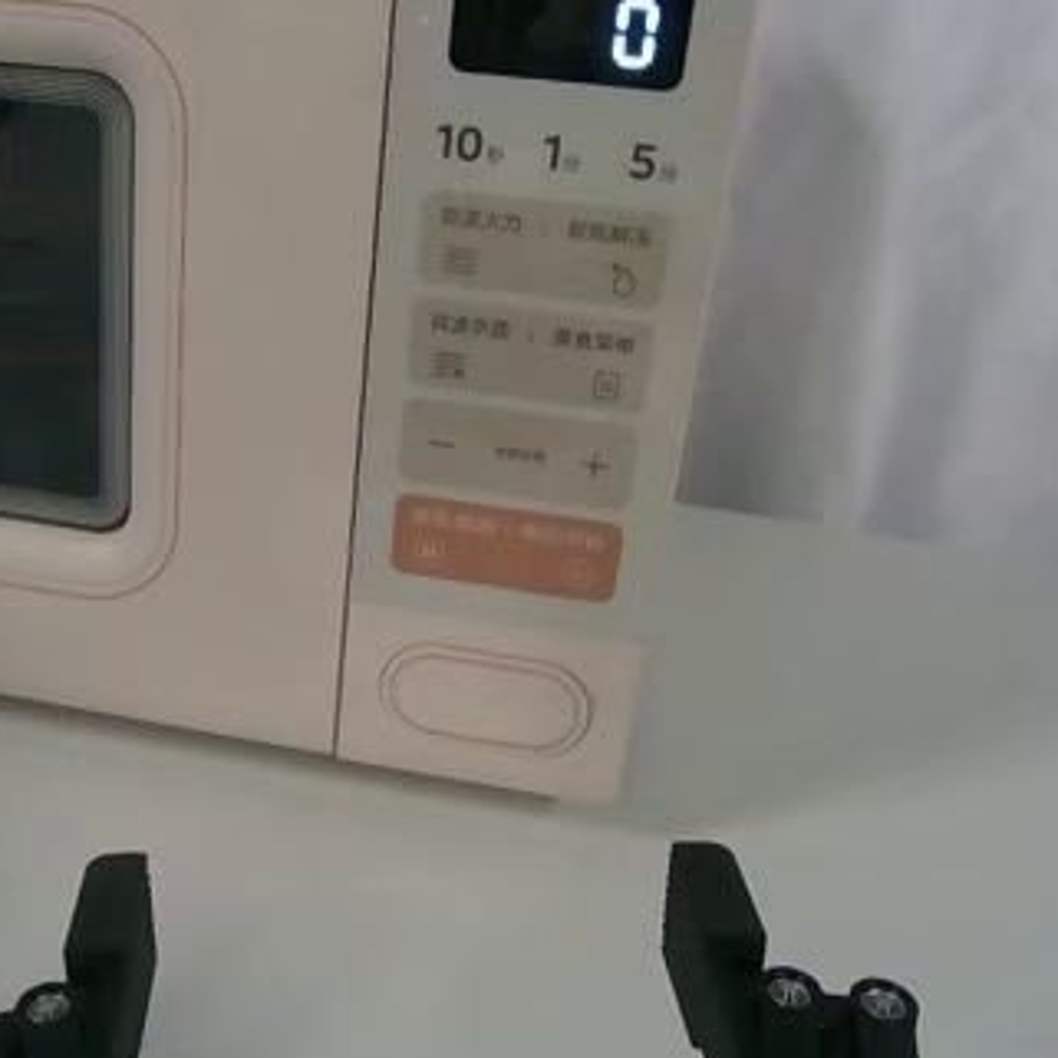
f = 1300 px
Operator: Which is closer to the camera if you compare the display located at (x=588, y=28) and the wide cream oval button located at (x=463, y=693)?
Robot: That would be the display.
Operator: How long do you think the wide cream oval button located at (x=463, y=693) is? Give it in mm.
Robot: That's around 56 mm.
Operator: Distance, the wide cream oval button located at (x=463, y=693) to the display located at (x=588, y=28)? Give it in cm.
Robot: ~17.6 cm
